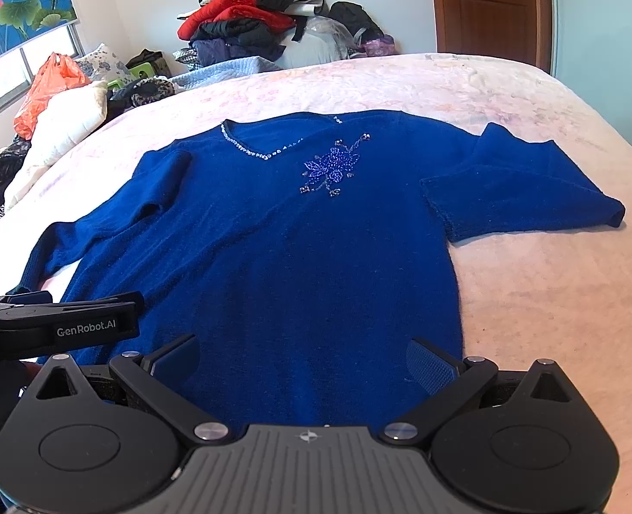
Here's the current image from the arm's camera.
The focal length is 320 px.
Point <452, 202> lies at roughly 0.262 m from the camera.
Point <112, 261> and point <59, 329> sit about 0.206 m from each other.
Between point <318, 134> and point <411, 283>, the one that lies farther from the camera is point <318, 134>.
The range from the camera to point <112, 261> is 0.306 m.
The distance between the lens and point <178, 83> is 1.020 m.
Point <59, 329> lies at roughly 0.124 m from the camera.
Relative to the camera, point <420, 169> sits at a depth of 0.319 m.
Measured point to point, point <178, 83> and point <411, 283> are 1.199 m apart.
